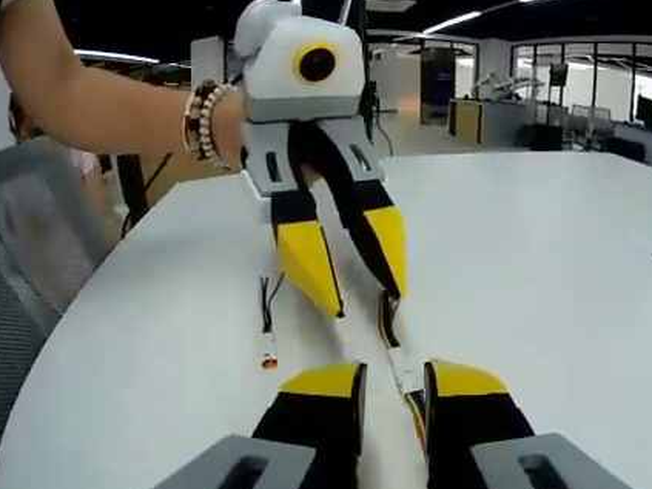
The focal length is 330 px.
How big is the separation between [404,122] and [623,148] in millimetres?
3597

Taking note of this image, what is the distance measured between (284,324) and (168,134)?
189mm

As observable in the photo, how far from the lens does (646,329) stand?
14.0 centimetres

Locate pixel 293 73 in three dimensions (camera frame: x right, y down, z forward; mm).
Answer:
(-23, -99, 173)

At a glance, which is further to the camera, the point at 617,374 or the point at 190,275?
the point at 190,275

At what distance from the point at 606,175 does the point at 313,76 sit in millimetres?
666

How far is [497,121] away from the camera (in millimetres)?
4195

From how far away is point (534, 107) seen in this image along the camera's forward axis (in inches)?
159.57

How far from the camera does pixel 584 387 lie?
12.4 centimetres

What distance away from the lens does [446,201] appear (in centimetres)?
39.6

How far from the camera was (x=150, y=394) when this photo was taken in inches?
6.33

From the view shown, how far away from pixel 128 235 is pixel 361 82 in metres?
0.359

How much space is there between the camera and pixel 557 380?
5.34 inches

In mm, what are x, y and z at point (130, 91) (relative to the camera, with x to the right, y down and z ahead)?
(-192, -134, 242)

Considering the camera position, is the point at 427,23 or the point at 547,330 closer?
the point at 547,330

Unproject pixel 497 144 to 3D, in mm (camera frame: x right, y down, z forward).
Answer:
(2592, -1541, 4336)

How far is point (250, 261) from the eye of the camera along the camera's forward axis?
0.974 ft

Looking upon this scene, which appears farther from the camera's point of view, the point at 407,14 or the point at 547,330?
the point at 407,14

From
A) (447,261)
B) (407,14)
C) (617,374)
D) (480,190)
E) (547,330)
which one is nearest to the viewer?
(617,374)

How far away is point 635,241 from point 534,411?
0.283 meters

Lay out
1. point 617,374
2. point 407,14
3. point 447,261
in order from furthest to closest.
point 407,14, point 447,261, point 617,374

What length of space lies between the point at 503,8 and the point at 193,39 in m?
5.620

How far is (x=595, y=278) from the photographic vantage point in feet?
0.676
